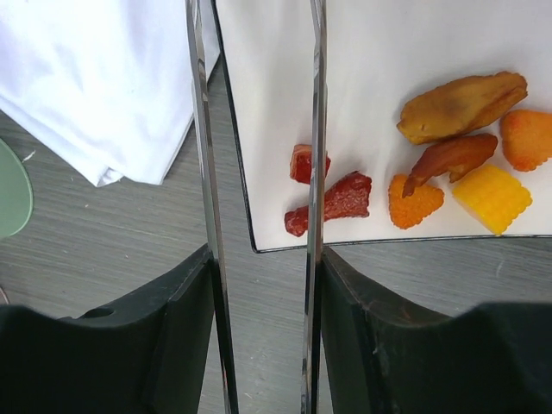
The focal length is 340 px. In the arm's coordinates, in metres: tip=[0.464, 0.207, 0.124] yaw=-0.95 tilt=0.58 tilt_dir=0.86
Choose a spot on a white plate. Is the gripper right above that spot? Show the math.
White plate: pixel (259, 103)
Going straight down, the gripper lands at: (288, 196)
Error right in the image ≈ -0.019 m
Error up in the image ≈ 0.061 m
Image right, in the arm's axes = (cos(yaw), sin(yaw)) = (cos(-0.95), sin(-0.95)) = (0.582, -0.813)
Image up, in the arm's axes = (-sin(yaw), cos(yaw)) = (0.813, 0.582)
Move = error right × image right + error up × image up = -0.019 × (0.582, -0.813) + 0.061 × (0.813, 0.582) = (0.039, 0.051) m
Goal = tip + move = (0.464, 0.207) + (0.039, 0.051) = (0.503, 0.258) m
Distance to move = √(0.039² + 0.051²) = 0.064 m
Lined up (within 0.02 m)? 0.064 ≥ 0.02, so no
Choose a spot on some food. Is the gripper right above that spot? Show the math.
Food: pixel (414, 200)
Going straight down, the gripper lands at: (288, 196)
Error right in the image ≈ 0.080 m
Error up in the image ≈ 0.004 m
Image right, in the arm's axes = (cos(yaw), sin(yaw)) = (cos(-0.95), sin(-0.95)) = (0.582, -0.813)
Image up, in the arm's axes = (-sin(yaw), cos(yaw)) = (0.813, 0.582)
Move = error right × image right + error up × image up = 0.080 × (0.582, -0.813) + 0.004 × (0.813, 0.582) = (0.050, -0.063) m
Goal = tip + move = (0.464, 0.207) + (0.050, -0.063) = (0.514, 0.144) m
Distance to move = √(0.050² + (-0.063)²) = 0.080 m
Lined up (within 0.02 m)? 0.080 ≥ 0.02, so no
